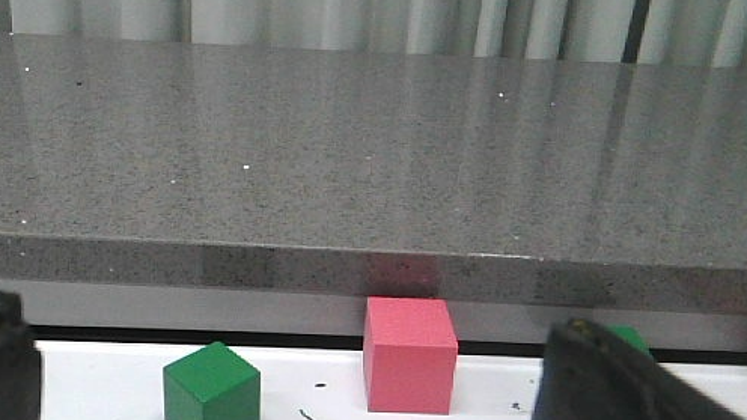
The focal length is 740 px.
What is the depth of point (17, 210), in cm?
59.6
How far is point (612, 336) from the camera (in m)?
0.090
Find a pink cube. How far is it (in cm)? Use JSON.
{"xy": [408, 336], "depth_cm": 51.9}
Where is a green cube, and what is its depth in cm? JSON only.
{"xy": [210, 387], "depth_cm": 47.9}
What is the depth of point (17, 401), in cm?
9.3
